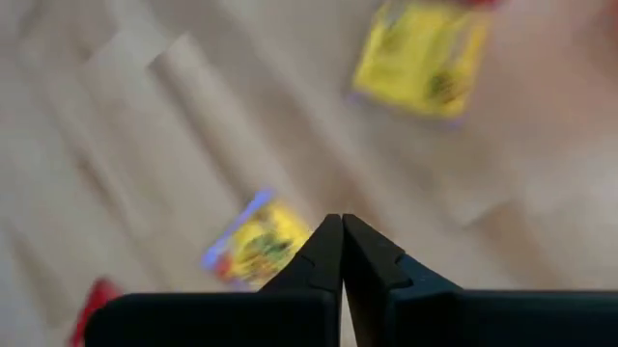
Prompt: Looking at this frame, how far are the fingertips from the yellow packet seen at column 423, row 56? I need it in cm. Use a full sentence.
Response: From the fingertips, the distance to the yellow packet seen at column 423, row 56 comes to 15.7cm.

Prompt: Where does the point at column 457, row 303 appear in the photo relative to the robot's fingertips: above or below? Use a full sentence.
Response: The point at column 457, row 303 appears below the robot's fingertips in the photo.

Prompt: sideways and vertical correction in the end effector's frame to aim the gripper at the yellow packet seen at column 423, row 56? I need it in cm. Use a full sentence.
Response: To line the gripper up with the yellow packet seen at column 423, row 56 in its own frame, it should move 6.3cm to the right and 5.6cm up.

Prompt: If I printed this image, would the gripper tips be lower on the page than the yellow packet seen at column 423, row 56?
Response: Yes.

